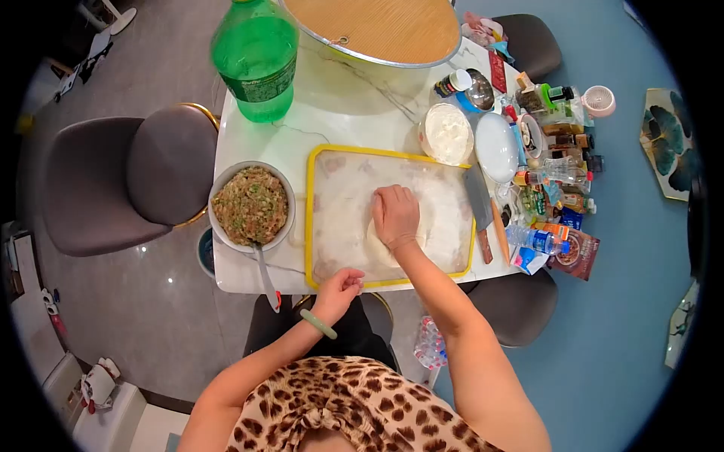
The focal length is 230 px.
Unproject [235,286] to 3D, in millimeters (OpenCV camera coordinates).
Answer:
(-245, 129, 430)

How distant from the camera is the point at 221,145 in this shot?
0.39m

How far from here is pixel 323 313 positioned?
1.169 ft

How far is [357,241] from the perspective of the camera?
479 millimetres

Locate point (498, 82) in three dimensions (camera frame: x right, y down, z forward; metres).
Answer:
(0.480, -0.466, 0.538)

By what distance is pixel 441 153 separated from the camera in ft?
1.45

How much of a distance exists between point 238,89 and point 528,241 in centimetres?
76.5

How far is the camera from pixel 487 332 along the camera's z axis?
25.7 centimetres

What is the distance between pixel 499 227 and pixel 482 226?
8.8cm

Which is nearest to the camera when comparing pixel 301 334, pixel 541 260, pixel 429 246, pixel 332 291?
pixel 301 334

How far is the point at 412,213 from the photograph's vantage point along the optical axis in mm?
442

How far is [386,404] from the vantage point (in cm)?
19.6

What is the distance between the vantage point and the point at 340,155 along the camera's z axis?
1.455ft

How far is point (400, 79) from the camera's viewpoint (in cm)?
46.3

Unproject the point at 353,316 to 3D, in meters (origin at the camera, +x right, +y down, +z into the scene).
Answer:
(0.002, 0.243, 0.579)

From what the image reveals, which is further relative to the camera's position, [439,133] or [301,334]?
[439,133]

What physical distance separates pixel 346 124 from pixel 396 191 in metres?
0.18

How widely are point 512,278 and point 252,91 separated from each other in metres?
1.16

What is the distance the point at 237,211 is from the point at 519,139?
30.36 inches

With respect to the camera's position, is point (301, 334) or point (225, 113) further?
point (225, 113)

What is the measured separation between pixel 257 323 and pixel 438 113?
0.81 metres

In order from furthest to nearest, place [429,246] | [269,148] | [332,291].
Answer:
[429,246], [269,148], [332,291]

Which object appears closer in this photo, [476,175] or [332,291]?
[332,291]
